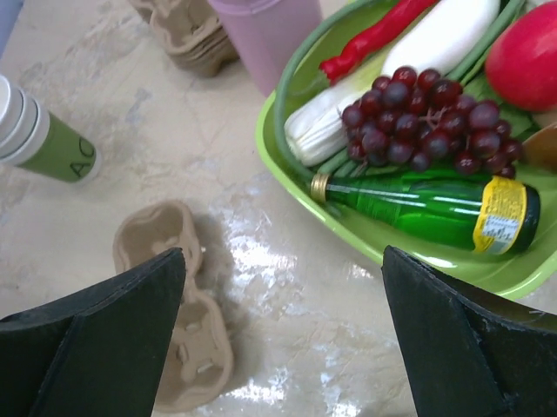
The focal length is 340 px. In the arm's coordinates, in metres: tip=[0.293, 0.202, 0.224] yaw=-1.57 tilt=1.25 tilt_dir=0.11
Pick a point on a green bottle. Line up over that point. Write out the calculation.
Green bottle: pixel (486, 215)
Spot straight below the gripper: (347, 302)
Error right in the image ≈ 0.119 m
Error up in the image ≈ 0.055 m
Image right, in the arm's axes = (cos(yaw), sin(yaw)) = (cos(-1.57), sin(-1.57)) = (0.001, -1.000)
Image up, in the arm's axes = (-sin(yaw), cos(yaw)) = (1.000, 0.001)
Move = error right · image right + error up · image up = 0.119 · (0.001, -1.000) + 0.055 · (1.000, 0.001) = (0.055, -0.119) m
Target = tip + move = (0.293, 0.202) + (0.055, -0.119) = (0.348, 0.083) m
Length of the move = √(0.055² + (-0.119)²) = 0.131 m
Lined up already (within 0.02 m)? 0.131 ≥ 0.02, so no
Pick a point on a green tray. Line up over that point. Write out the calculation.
Green tray: pixel (511, 277)
Spot straight below the gripper: (347, 302)
Error right in the image ≈ 0.132 m
Error up in the image ≈ 0.009 m
Image right, in the arm's axes = (cos(yaw), sin(yaw)) = (cos(-1.57), sin(-1.57)) = (0.001, -1.000)
Image up, in the arm's axes = (-sin(yaw), cos(yaw)) = (1.000, 0.001)
Move = error right · image right + error up · image up = 0.132 · (0.001, -1.000) + 0.009 · (1.000, 0.001) = (0.009, -0.132) m
Target = tip + move = (0.293, 0.202) + (0.009, -0.132) = (0.302, 0.070) m
Length of the move = √(0.009² + (-0.132)²) = 0.132 m
Lined up already (within 0.02 m)? 0.132 ≥ 0.02, so no
